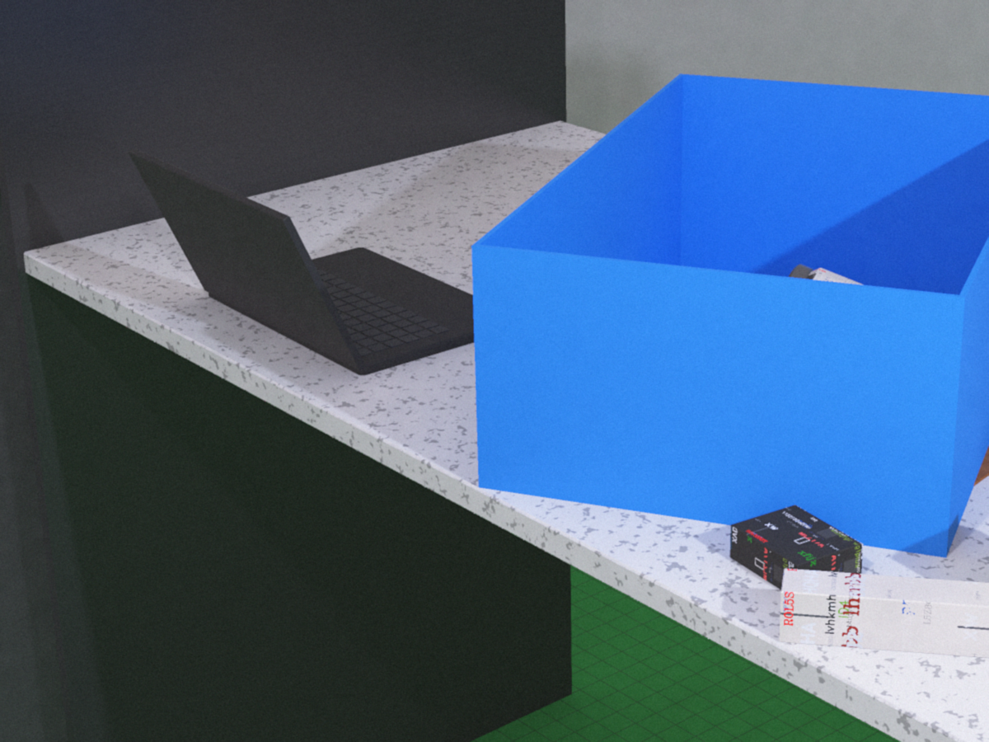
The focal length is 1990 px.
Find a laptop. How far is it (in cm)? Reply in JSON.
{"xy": [288, 287], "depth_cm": 195.1}
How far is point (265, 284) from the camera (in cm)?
200.1
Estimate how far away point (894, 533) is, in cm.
158.9
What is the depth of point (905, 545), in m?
1.590
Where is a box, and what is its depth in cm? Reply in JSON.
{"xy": [793, 545], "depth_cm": 154.2}
